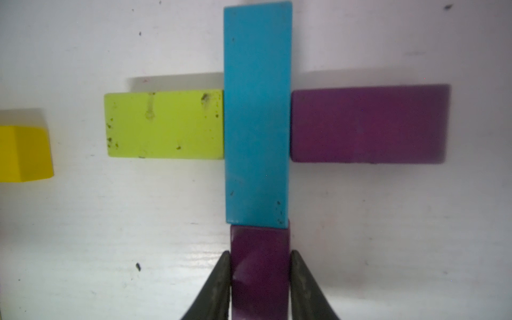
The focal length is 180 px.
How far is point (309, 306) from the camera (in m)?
0.062
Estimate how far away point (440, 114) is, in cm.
6.8
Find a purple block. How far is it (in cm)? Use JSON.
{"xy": [377, 124], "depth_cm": 7.2}
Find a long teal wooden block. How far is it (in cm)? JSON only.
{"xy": [258, 24], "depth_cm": 7.4}
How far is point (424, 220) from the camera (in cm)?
8.6
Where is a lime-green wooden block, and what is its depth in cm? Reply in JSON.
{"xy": [159, 124], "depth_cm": 8.4}
